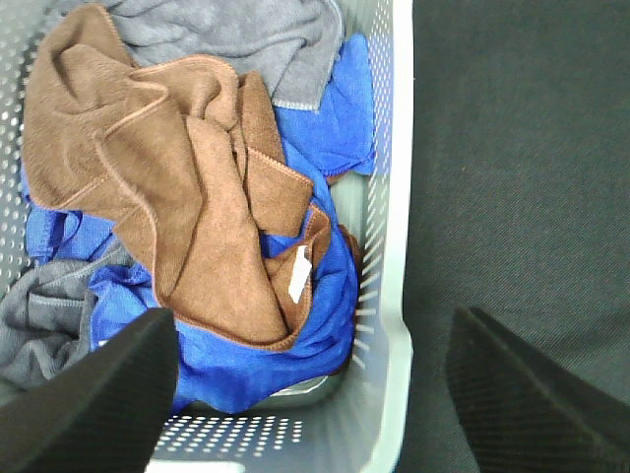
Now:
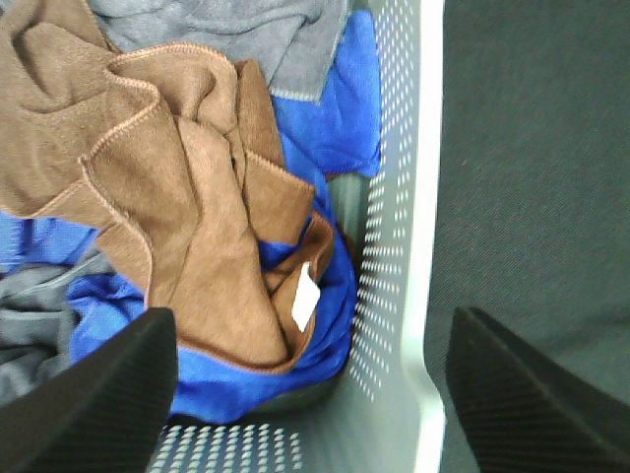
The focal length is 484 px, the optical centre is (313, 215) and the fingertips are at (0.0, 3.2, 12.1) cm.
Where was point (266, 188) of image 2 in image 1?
[266, 181]
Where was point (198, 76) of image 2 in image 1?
[205, 83]
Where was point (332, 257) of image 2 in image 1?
[330, 246]
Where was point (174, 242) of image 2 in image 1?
[178, 219]
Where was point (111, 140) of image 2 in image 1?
[124, 127]
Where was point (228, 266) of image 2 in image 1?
[231, 251]
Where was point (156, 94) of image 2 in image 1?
[165, 91]
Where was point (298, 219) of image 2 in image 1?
[297, 210]
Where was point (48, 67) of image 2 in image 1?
[80, 79]
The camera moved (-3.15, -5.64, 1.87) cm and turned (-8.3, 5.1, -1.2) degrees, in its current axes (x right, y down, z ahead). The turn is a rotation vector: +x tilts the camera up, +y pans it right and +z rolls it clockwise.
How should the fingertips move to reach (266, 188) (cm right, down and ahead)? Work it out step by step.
Match in image 1: (266, 181)
Lens distortion: small
Corrected for the turn = (266, 181) rotated by (8.3, -5.1, 1.2) degrees = (222, 107)
Disparity in y = 107 - 188 = -81 px
Pixels from centre = 107 - 215 = -108 px
Depth = (focal length × move down - pixels from centre × move ahead) / disparity = (484 × (-5.64) - (-108) × 1.87) / (-81) = (-2729.76 - (-201.96)) / (-81) = -2527.8 / (-81) = 31.2 cm
Right of the camera = (x - centre x) × depth / focal length = (266 - 313) × 31.2 / 484 = -3.0 cm
Down from the camera = (y - centre y) × depth / focal length = (188 - 215) × 31.2 / 484 = -1.7 cm
Offset = (right, down, depth) - fingertips = (-3.0, -1.7, 31.2) - (0.0, 3.2, 12.1) = (-3.0, -4.9, 19.1) cm
Would the fingertips close on that exact spot? no
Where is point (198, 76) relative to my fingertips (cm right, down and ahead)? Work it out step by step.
Match in image 1: (205, 83)
Lens distortion: small
Corrected for the turn = (205, 83) rotated by (8.3, -5.1, 1.2) degrees = (155, -3)
Disparity in y = -3 - 76 = -79 px
Pixels from centre = -3 - 215 = -218 px
Depth = (focal length × move down - pixels from centre × move ahead) / disparity = (484 × (-5.64) - (-218) × 1.87) / (-79) = (-2729.76 - (-407.66)) / (-79) = -2322.1 / (-79) = 29.4 cm
Right of the camera ≈ -6.9 cm
Down from the camera ≈ -8.3 cm
Offset = (right, down, depth) - fingertips = (-6.9, -8.3, 29.4) - (0.0, 3.2, 12.1) = (-6.9, -11.5, 17.3) cm
Would the fingertips close on that exact spot? no
